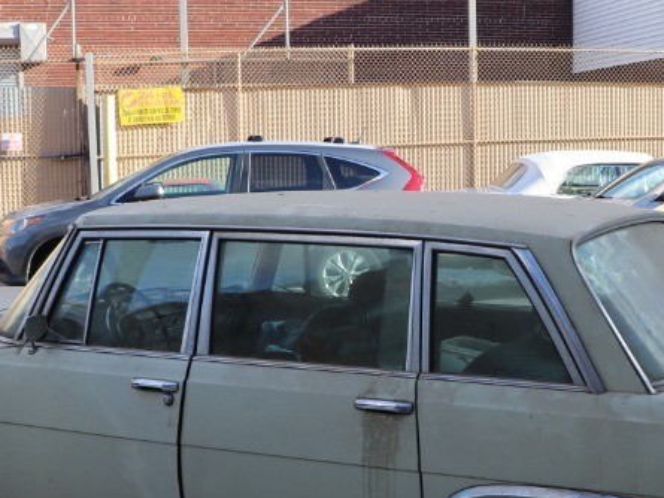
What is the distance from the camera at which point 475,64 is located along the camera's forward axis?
2048 centimetres

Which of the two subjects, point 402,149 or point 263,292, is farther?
point 402,149

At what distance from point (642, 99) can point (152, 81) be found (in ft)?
28.0

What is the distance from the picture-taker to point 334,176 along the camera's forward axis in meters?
12.4

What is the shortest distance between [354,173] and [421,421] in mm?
8578

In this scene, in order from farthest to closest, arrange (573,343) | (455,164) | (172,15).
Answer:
1. (172,15)
2. (455,164)
3. (573,343)

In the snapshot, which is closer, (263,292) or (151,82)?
(263,292)

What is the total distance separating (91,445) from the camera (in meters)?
4.45

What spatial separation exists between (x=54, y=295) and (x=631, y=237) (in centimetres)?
213

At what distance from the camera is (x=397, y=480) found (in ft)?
12.8

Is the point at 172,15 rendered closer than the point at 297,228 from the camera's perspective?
No

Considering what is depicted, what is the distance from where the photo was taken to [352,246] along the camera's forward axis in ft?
13.6

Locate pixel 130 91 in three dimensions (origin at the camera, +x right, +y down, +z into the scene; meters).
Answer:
(-3.13, -2.45, 19.83)

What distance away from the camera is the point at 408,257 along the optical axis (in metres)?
4.04

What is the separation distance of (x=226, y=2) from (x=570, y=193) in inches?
510

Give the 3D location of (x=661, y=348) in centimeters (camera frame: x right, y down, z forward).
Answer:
(103, 31, 384)

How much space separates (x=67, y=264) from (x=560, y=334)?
195 centimetres

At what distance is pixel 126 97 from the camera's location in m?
19.7

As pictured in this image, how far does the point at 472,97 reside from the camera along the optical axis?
20.5 m

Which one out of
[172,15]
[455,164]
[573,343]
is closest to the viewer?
[573,343]

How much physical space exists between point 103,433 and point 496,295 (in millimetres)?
1499

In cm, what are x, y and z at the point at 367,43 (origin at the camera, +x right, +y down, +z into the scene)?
(76, -427, 2619)

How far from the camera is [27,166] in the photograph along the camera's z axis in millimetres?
20946
